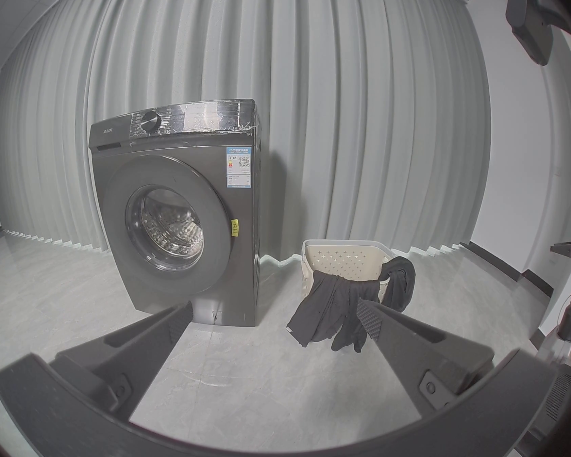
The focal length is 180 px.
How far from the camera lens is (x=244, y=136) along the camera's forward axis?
414 mm

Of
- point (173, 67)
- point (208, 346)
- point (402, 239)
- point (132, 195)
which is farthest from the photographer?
point (402, 239)

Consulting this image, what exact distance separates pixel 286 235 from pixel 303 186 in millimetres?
333

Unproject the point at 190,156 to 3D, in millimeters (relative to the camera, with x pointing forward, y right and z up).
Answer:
(418, -258, 194)

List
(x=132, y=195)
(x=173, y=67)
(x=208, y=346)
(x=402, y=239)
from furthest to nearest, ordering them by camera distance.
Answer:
1. (x=402, y=239)
2. (x=173, y=67)
3. (x=208, y=346)
4. (x=132, y=195)

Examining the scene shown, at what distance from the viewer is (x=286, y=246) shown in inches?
46.06

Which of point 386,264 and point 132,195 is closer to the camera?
point 132,195

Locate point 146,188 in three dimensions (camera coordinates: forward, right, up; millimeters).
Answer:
(432, -419, 117)

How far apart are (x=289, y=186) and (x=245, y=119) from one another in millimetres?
627

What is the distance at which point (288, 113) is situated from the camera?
84.8 cm

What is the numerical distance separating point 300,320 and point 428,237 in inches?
56.19

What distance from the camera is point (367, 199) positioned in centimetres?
113.6

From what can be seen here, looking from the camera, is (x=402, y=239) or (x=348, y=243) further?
(x=402, y=239)

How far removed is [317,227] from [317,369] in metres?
0.79

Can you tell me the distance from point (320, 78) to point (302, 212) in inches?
32.97

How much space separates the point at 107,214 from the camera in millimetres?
425

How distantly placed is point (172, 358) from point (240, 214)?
619mm

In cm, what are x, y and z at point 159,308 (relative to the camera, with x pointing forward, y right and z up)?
(63.5, -54.6, -36.4)

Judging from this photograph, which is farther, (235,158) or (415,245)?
(415,245)

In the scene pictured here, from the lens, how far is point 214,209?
0.45 meters

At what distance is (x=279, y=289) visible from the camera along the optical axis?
967 millimetres

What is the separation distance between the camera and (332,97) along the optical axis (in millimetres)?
826

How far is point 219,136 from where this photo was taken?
0.41 meters
